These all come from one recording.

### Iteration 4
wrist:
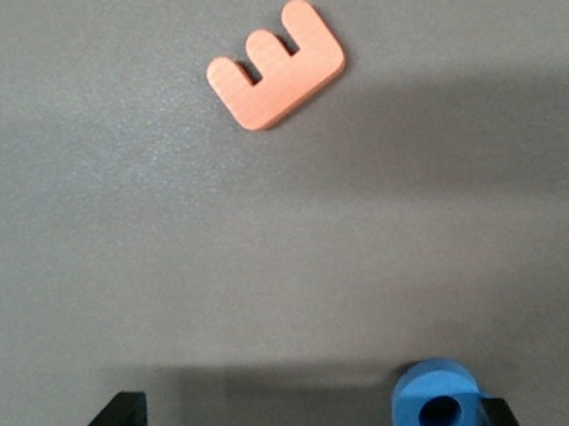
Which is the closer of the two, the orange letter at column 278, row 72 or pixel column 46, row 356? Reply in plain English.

The orange letter at column 278, row 72, by the look of it.


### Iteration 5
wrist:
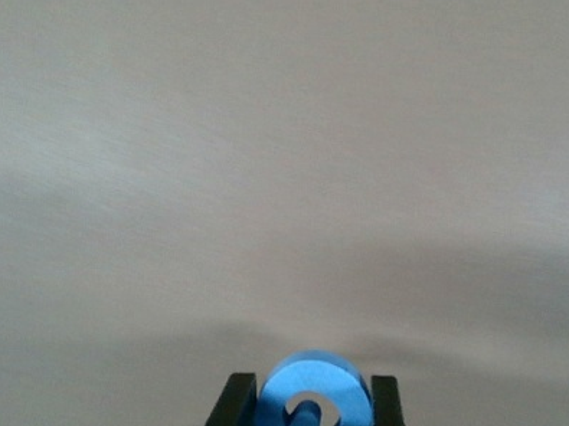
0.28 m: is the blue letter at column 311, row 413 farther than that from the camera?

no

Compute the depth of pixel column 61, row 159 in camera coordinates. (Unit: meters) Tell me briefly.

Roughly 0.222 m.


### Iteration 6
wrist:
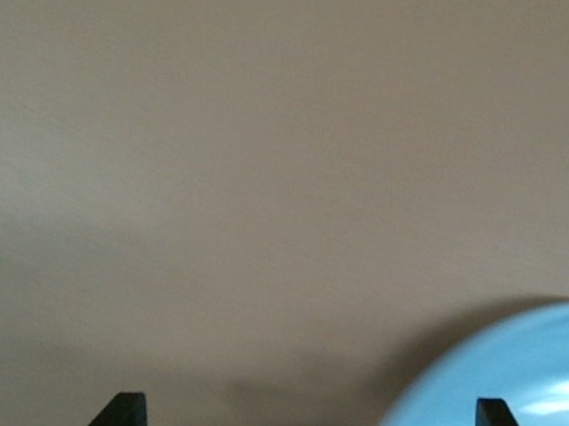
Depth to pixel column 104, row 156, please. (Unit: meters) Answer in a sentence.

It's about 0.230 m away.

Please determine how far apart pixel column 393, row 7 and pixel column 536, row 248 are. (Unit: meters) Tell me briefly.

Roughly 0.119 m.

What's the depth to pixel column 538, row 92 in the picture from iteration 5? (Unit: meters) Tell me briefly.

0.208 m.


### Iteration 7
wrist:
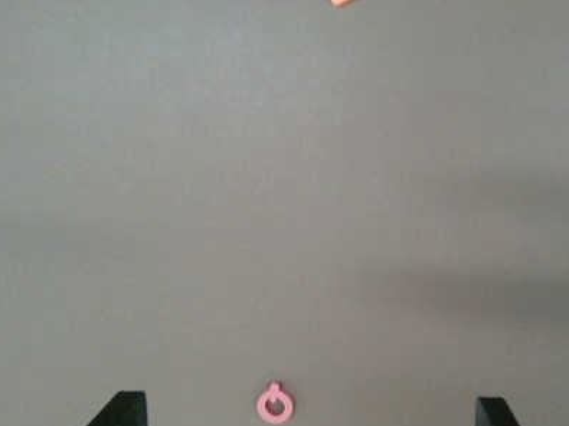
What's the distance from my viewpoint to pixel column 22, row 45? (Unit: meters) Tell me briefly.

Close to 0.504 m.

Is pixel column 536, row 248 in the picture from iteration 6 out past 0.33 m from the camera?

no

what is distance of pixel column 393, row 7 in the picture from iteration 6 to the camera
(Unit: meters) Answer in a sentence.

The depth is 0.235 m.

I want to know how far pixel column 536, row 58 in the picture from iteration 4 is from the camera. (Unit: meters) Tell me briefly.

Roughly 0.133 m.

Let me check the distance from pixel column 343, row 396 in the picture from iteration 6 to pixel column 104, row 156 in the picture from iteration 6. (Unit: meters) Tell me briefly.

Roughly 0.134 m.

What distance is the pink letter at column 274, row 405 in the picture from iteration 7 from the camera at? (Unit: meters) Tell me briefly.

Roughly 0.516 m from the viewpoint.

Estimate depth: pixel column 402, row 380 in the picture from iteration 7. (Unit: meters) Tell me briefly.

Depth: 0.492 m.

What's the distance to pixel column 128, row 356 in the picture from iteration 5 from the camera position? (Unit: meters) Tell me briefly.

Somewhere near 0.219 m.

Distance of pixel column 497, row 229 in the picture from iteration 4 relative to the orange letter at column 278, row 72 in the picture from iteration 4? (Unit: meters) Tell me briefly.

Roughly 0.069 m in a straight line.

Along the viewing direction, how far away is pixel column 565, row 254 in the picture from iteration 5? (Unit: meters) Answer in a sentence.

It's roughly 0.207 m from the lens.

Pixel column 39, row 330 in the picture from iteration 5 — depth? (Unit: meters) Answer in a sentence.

It's 0.222 m away.

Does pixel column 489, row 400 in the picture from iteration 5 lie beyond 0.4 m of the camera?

no

